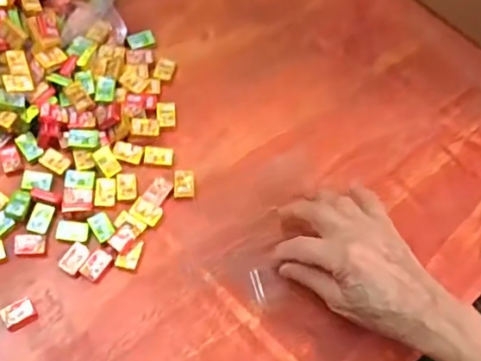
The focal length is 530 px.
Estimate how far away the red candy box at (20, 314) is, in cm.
41.2
